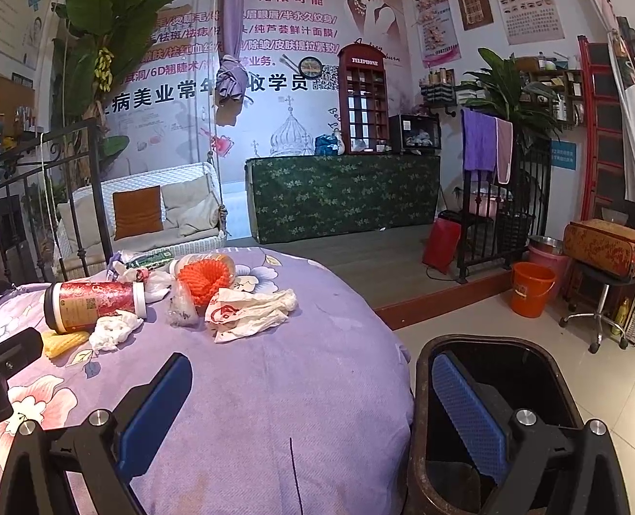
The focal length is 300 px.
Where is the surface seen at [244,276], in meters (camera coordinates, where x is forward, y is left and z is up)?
(0.535, 0.134, -0.034)

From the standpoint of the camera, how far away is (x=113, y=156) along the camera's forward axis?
213.3cm

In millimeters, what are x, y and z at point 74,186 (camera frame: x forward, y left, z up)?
(1663, 1837, 569)

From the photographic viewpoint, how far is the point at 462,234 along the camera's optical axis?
1.48m

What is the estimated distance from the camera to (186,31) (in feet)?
6.52

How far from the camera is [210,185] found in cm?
177.3

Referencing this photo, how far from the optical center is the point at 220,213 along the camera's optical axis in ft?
4.96

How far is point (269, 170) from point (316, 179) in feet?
1.30

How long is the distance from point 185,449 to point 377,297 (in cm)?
134.6

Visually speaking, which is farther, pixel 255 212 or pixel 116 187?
pixel 255 212

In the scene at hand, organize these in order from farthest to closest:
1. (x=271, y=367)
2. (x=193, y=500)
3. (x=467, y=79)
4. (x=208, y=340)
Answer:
(x=467, y=79) → (x=208, y=340) → (x=271, y=367) → (x=193, y=500)

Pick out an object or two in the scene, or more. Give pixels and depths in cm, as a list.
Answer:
- dark trash bin (428, 492): 16.8 cm

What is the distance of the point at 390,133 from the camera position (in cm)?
279.9

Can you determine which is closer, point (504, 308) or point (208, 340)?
point (208, 340)

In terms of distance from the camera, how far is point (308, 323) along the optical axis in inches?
14.75

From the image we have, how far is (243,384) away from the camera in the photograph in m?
0.26

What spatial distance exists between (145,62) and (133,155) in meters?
0.92

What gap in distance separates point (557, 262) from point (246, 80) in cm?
263.0
